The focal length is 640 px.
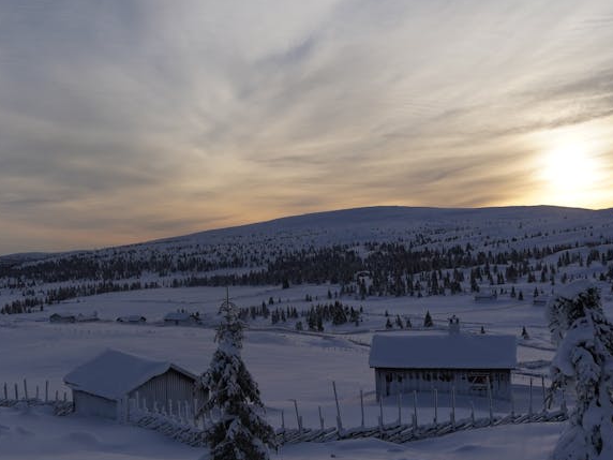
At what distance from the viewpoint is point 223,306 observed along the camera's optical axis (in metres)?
15.0

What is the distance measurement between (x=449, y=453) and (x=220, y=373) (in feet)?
36.7

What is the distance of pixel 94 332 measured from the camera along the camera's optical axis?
212 ft

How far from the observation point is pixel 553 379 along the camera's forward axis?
12.6 m

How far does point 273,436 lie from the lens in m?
14.1

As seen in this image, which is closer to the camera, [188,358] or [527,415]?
[527,415]

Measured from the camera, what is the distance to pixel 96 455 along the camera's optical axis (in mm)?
19576

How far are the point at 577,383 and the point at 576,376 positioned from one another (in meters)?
0.15

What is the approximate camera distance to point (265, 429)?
14.1 metres

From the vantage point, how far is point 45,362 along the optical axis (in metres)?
46.3

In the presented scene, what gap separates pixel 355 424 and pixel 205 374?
14.6m

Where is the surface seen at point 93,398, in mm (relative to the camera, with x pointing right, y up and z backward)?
(-9679, -7672, -27912)

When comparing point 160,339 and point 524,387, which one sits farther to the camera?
point 160,339

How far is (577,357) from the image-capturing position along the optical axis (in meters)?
11.8

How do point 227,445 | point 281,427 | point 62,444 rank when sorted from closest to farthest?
point 227,445 → point 62,444 → point 281,427

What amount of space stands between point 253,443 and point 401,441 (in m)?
12.3

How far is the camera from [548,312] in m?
12.8

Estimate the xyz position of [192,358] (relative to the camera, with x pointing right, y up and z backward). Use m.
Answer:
(-9.20, -10.36, -50.20)

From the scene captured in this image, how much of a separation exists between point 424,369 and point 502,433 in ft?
31.0

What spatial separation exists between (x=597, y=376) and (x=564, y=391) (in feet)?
3.31

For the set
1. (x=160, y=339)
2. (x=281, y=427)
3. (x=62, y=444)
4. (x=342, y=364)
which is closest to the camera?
(x=62, y=444)

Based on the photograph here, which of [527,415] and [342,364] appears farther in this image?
[342,364]

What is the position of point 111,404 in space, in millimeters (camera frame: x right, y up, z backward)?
(-8671, -7802, -27402)
